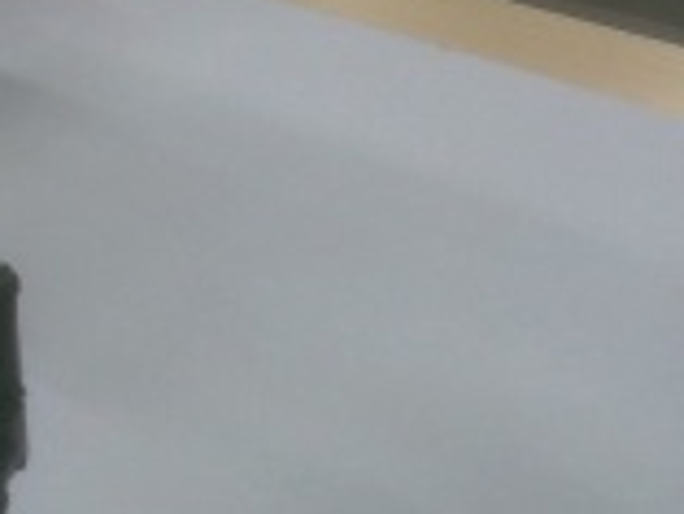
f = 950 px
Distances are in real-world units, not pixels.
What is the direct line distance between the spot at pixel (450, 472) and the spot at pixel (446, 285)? About 7.4 centimetres apart.
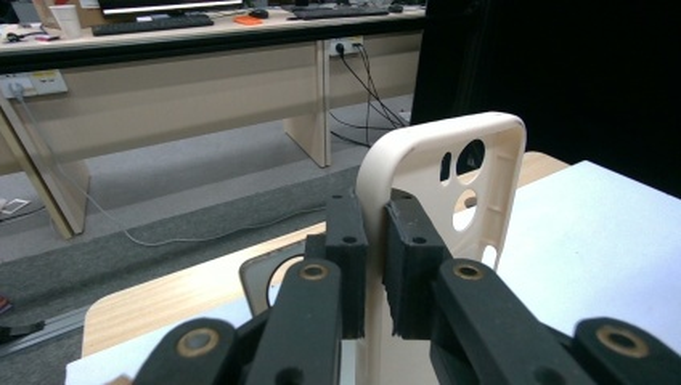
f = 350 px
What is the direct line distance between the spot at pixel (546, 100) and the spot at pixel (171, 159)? About 191.2 centimetres apart.
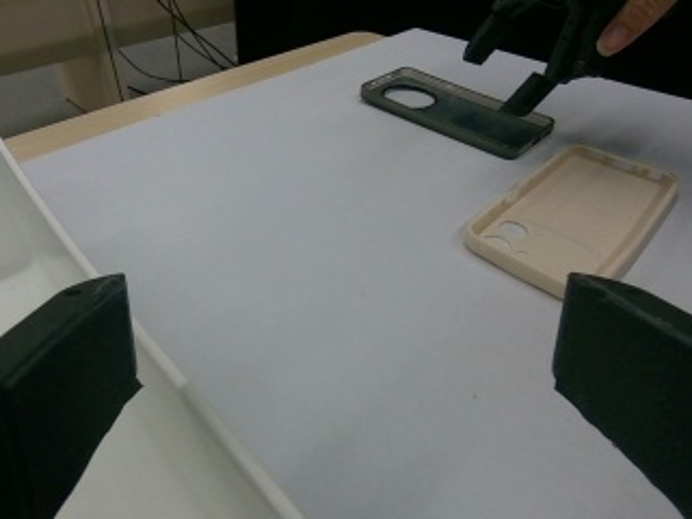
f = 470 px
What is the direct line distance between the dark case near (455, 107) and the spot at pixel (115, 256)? About 32.4 centimetres apart.
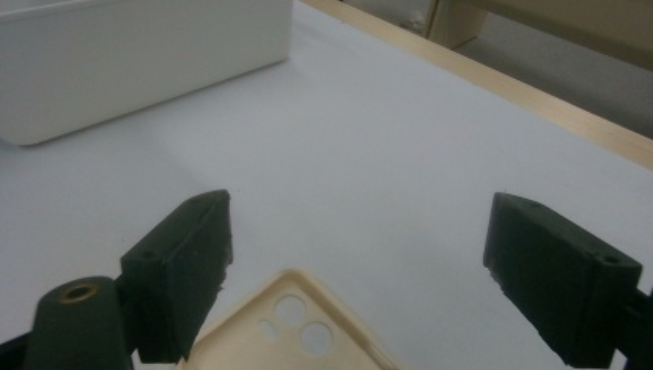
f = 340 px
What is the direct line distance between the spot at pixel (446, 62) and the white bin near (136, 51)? About 35.9 centimetres apart.
